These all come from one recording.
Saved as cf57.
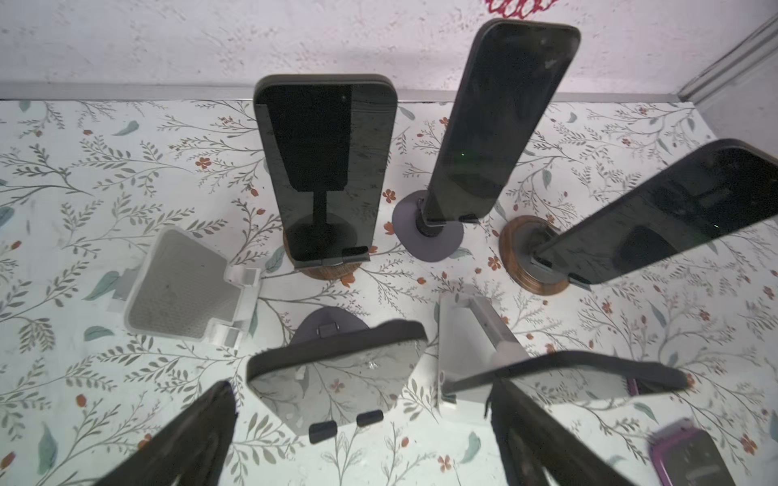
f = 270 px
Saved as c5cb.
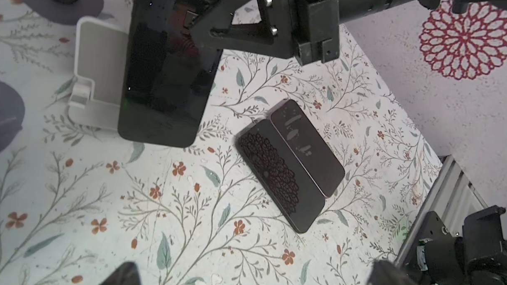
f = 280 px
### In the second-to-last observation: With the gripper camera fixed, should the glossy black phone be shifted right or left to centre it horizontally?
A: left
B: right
A: left

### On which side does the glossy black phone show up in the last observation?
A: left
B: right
A: left

